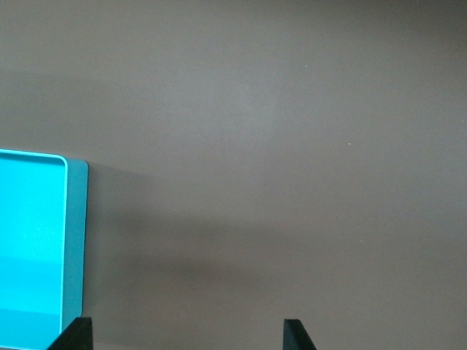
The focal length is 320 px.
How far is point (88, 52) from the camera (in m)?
0.549
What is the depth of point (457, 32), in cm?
52.9
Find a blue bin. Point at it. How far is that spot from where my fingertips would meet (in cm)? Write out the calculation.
Where the fingertips would meet: pixel (189, 325), depth ≈ 16.4 cm
Blue bin: pixel (12, 206), depth ≈ 58.9 cm
Ahead = object depth − fingertip depth = 58.9 − 16.4 = 42.5 cm
Right of the fingertips ≈ -35.1 cm
Down from the fingertips ≈ -5.7 cm
Total distance = √(ahead² + right² + down²) = √(42.5² + (-35.1)² + (-5.7)²) = 55.4 cm
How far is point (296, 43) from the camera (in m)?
0.538
